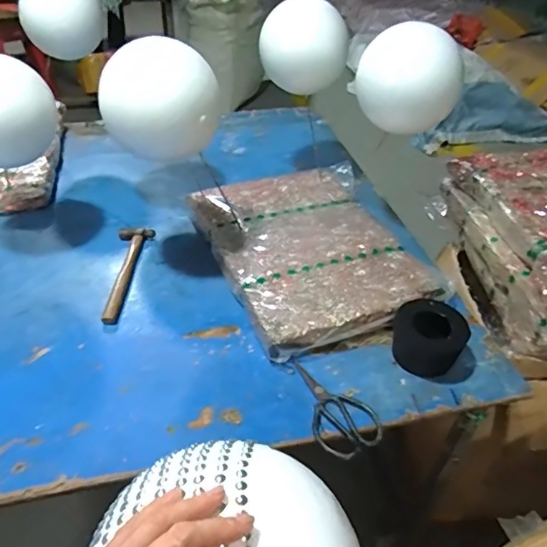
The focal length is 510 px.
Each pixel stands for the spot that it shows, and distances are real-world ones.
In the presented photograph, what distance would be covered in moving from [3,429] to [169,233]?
561mm

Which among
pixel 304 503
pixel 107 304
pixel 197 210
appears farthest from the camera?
pixel 197 210

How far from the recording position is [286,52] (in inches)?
45.98

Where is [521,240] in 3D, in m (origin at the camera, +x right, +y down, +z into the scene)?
(0.486, -0.064, 0.990)

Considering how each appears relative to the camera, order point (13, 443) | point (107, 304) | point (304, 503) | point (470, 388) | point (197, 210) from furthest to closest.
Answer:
point (197, 210) > point (107, 304) > point (470, 388) > point (13, 443) > point (304, 503)

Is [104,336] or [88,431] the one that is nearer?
[88,431]

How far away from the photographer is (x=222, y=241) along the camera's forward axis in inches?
41.12

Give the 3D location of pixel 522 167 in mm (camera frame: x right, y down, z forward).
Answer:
(578, -247, 1173)

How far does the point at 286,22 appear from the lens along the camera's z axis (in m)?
1.126

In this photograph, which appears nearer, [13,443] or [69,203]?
[13,443]

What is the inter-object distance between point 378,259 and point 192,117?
0.440 metres

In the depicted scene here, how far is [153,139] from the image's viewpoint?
0.824 m

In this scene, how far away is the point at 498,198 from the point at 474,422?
0.465 metres

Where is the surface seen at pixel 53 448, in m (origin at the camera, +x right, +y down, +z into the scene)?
(-0.313, 0.249, 0.718)

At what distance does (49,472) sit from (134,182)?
839 millimetres

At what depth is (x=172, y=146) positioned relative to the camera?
84.6 cm

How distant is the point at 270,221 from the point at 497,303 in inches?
19.58

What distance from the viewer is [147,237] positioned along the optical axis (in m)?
1.125

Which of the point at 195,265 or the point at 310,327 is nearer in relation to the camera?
the point at 310,327

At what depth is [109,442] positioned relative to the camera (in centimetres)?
72.3

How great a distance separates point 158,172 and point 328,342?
2.432 ft

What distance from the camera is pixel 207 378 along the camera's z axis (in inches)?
32.00

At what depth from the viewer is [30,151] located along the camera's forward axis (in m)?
0.966
